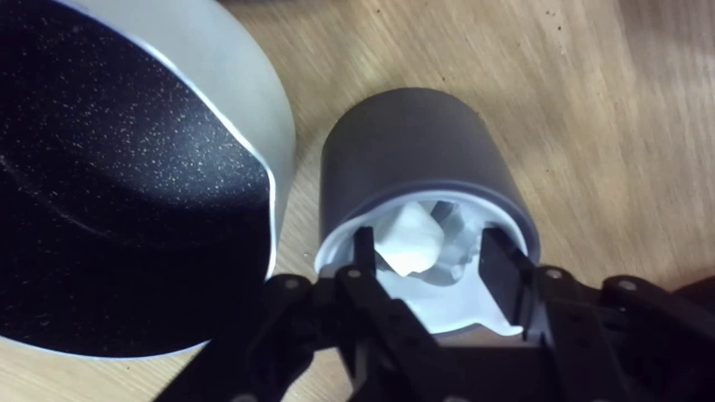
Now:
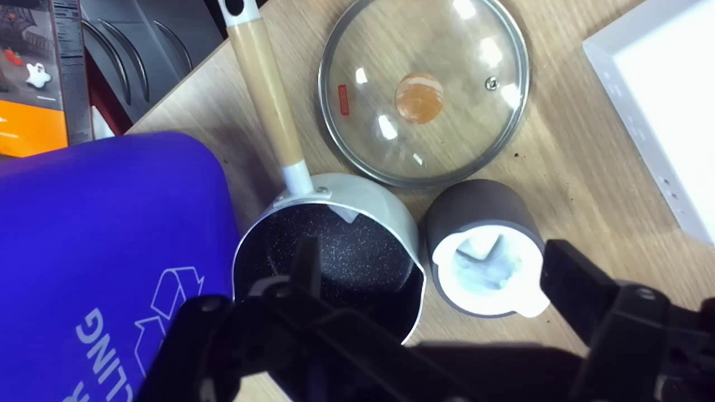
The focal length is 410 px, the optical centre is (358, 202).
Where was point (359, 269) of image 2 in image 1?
[186, 170]
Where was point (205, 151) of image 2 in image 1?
out of view
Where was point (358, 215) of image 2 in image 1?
[162, 64]
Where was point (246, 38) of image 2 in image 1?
out of view
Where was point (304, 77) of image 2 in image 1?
out of view
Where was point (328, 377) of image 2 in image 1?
on the gripper
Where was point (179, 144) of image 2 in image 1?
out of view
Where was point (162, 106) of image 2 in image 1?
out of view
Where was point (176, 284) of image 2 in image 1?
out of view
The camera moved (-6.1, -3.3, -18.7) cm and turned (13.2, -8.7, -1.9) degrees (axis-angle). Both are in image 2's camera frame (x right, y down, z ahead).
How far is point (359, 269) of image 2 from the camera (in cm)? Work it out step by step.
Same point in image 1: (186, 170)
Lens distortion: small
Without the rotation = (186, 170) rotated by (-13.2, 8.7, 1.9) degrees = (254, 260)
Shift in x = 254 - 359 = -105 px
Pixels from centre = 254 - 358 = -104 px
Depth = (focal length * move right - pixels from centre * move ahead) / shift = (410 * (-6.1) - (-104) * (-18.7)) / (-105) = (-2501 - 1944.8) / (-105) = -4445.8 / (-105) = 42.3 cm
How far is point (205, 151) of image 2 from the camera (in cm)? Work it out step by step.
Same point in image 1: out of view, so can't triangulate
Depth by eye ≈ 38.7 cm
